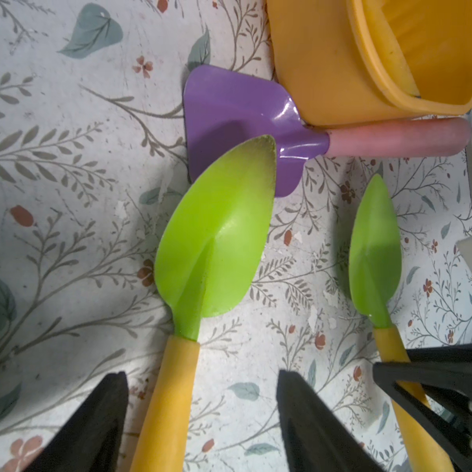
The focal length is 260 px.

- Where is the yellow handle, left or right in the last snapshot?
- left
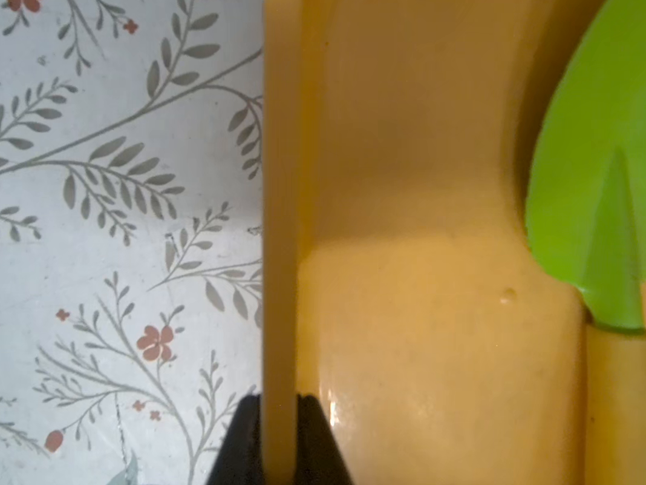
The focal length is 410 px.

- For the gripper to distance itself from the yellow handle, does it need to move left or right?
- left
